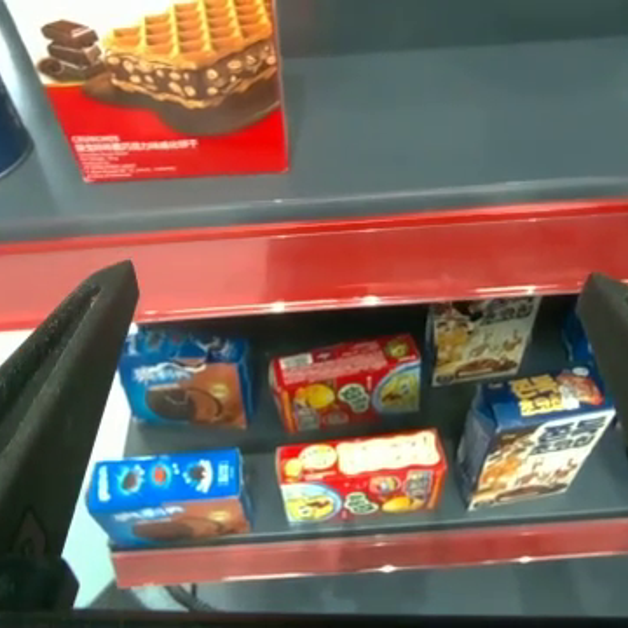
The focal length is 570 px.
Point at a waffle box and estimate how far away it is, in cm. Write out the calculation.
Pixel: (159, 68)
Edges: (48, 92), (280, 80)
Span in the image = √((280 − 48)² + (92 − 80)²) = 232 px
Actual span ≈ 9.3 cm
Distance = focal length × actual span ÷ span in the image = 570 × 9.3 ÷ 232 = 22.8 cm
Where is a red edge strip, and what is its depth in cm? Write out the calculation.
Pixel: (515, 250)
Edges: (330, 220), (336, 305)
Span in the image = √((336 − 330)² + (305 − 220)²) = 85 px
Actual span ≈ 3.9 cm
Distance = focal length × actual span ÷ span in the image = 570 × 3.9 ÷ 85 = 26.2 cm
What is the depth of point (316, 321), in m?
0.643
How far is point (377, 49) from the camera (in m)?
0.326
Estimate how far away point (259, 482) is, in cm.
60.4
